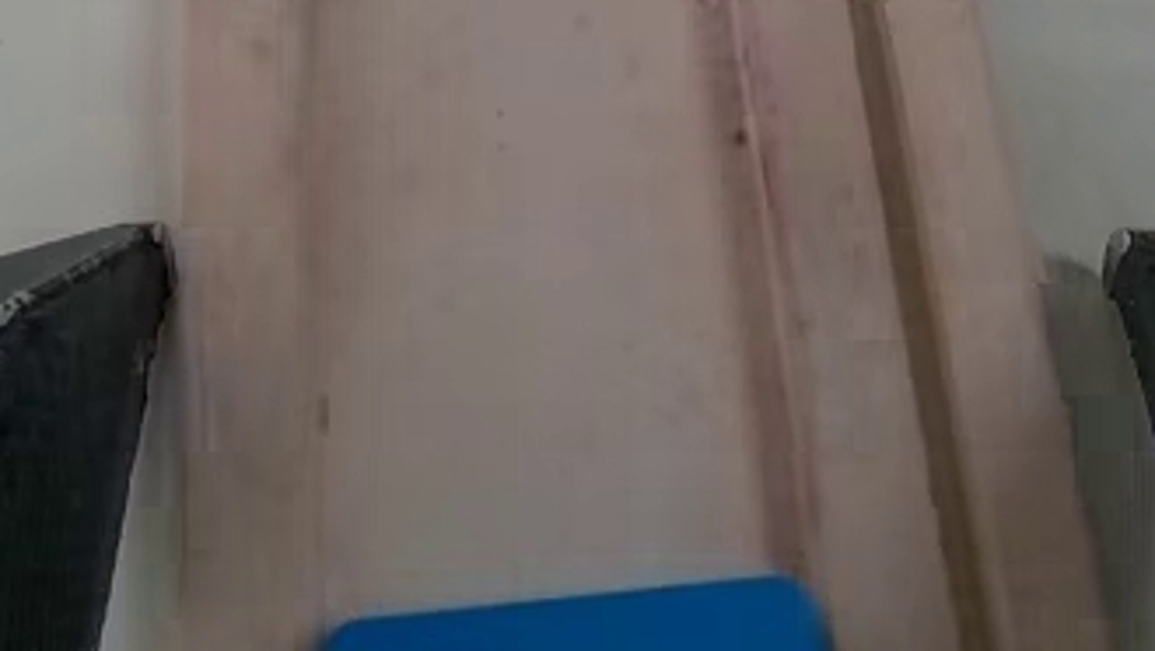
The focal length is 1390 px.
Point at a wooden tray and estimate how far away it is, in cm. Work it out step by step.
Pixel: (607, 257)
Edge pixels: (183, 229), (1020, 229)
Size in the image = 1020 - 183 = 837 px
True size ~ 5.9 cm
Depth = focal length * true size / size in the image = 1390 * 5.9 / 837 = 9.8 cm
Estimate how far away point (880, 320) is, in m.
0.097
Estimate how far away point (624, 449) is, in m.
0.096
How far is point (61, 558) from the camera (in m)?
0.080
